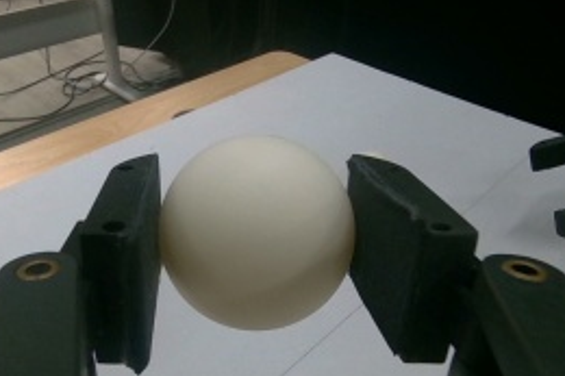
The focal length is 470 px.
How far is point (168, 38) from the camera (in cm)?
197.0
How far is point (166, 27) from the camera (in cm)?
193.0
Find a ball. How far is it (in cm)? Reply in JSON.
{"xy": [257, 220], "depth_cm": 9.9}
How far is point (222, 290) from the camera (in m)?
0.102
